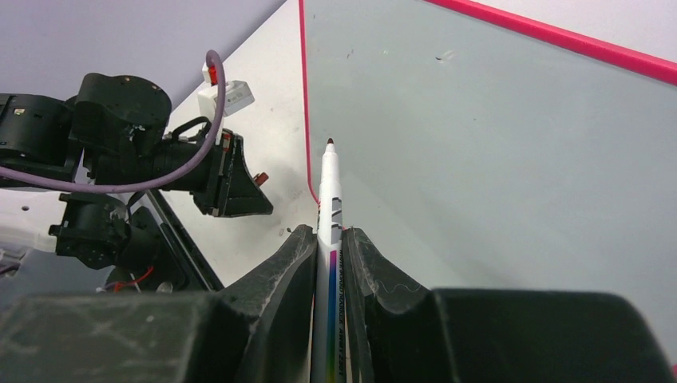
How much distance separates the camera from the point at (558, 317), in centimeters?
around 3 cm
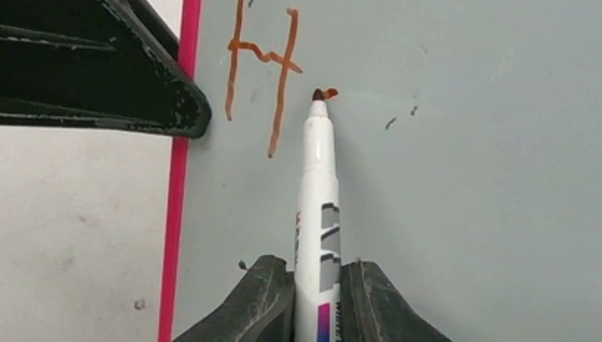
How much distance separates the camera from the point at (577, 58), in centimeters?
around 14 cm
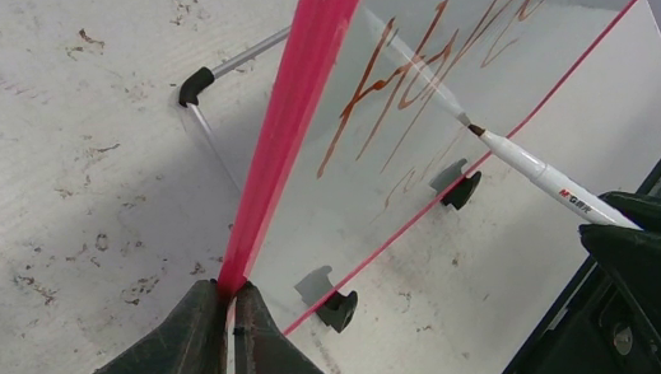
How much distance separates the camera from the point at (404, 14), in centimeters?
around 10 cm
